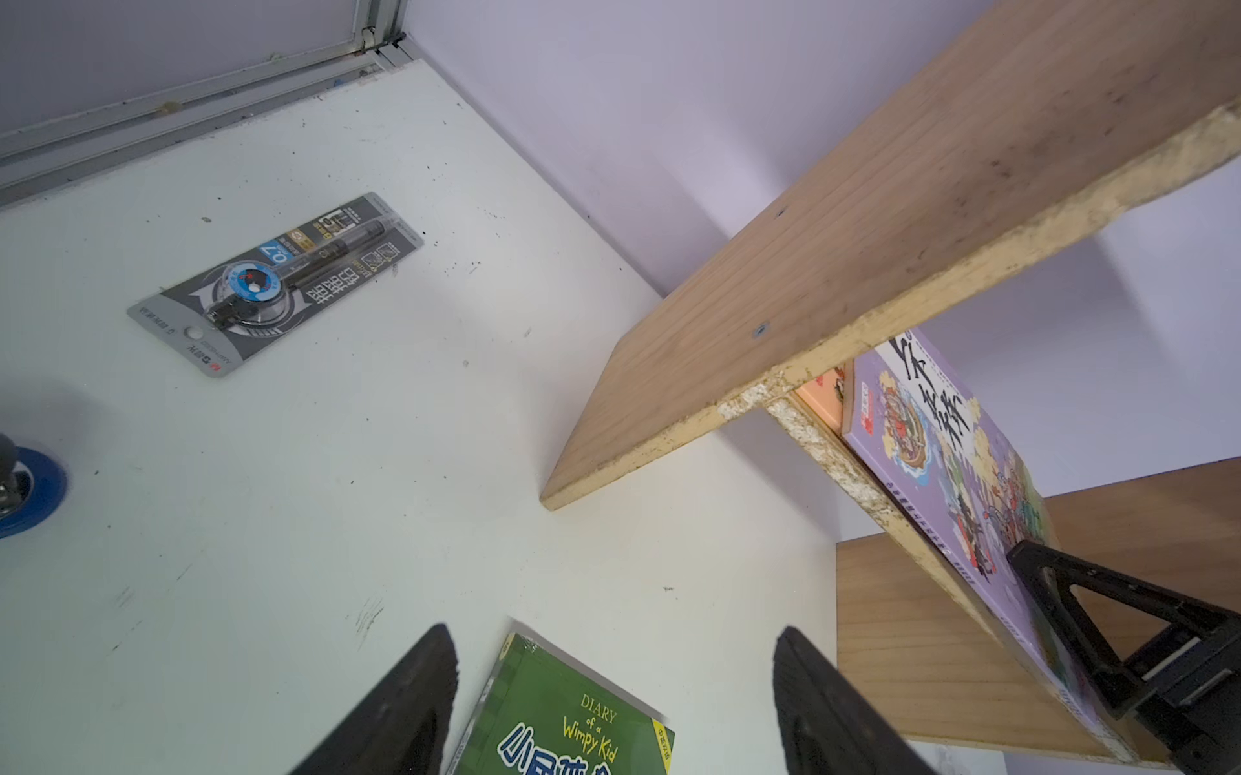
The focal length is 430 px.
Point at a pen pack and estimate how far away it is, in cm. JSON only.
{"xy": [226, 313], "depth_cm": 26.5}
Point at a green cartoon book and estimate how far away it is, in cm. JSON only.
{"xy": [549, 724], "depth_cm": 27.7}
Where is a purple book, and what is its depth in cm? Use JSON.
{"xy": [920, 431], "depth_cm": 25.2}
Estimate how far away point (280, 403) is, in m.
0.27
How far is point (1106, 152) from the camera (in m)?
0.12
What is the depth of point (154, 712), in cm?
19.0
